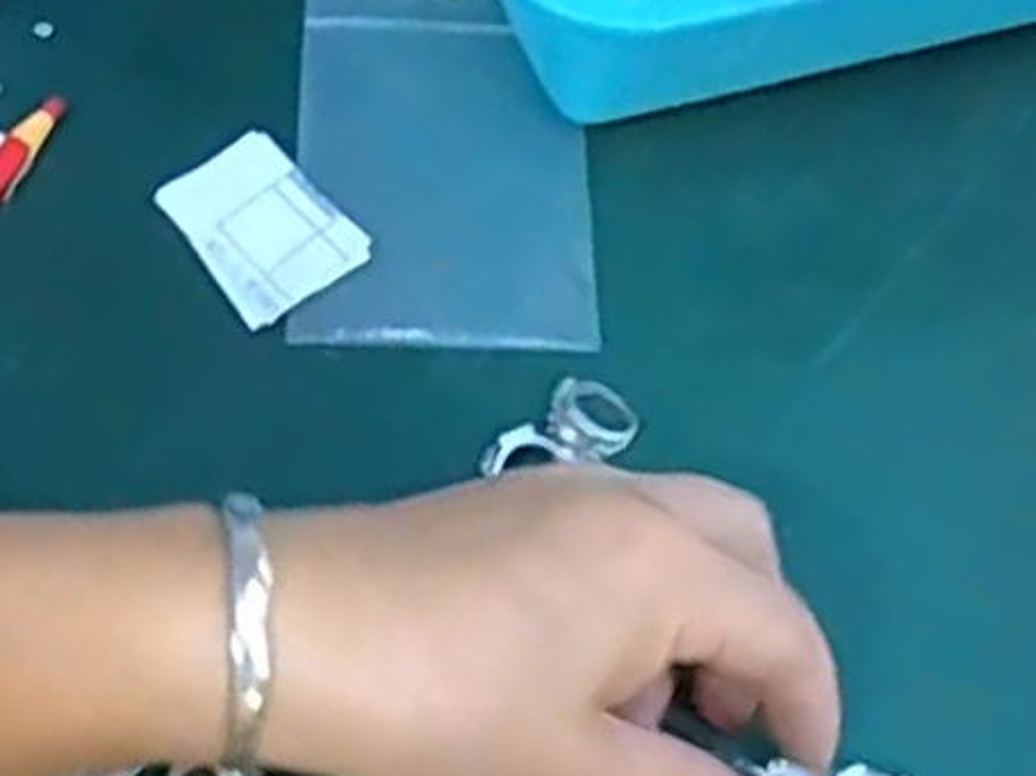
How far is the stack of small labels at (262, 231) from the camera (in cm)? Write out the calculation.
Opposite edges: (218, 152), (321, 293)
Real span ~ 4.6 cm
Apparent span = sqrt((321 - 218)**2 + (293 - 152)**2) = 175 px
Focal length ~ 1490 px
Depth = focal length * real span / apparent span = 1490 * 4.6 / 175 = 39.2 cm
